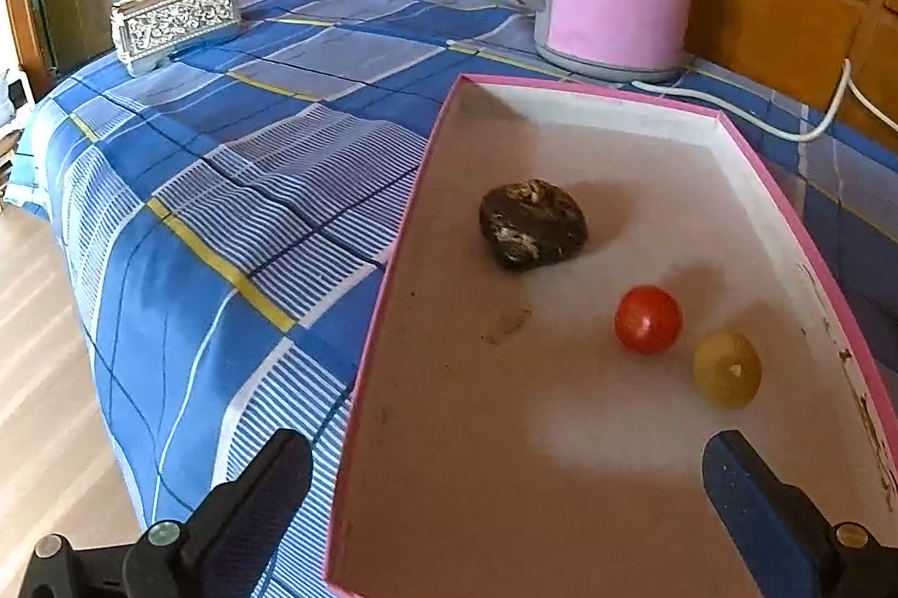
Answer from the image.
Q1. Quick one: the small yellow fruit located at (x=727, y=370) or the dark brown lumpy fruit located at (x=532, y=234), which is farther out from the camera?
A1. the dark brown lumpy fruit

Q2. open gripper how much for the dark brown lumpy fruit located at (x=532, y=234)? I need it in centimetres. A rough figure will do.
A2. 5 centimetres

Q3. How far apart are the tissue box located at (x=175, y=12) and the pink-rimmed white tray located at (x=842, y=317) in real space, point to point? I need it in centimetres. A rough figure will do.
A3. 69 centimetres

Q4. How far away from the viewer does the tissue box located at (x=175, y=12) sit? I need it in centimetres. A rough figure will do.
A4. 40 centimetres

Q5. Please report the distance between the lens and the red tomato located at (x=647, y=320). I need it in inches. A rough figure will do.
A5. 7 inches

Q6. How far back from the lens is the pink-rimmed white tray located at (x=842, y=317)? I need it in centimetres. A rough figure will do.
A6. 17 centimetres

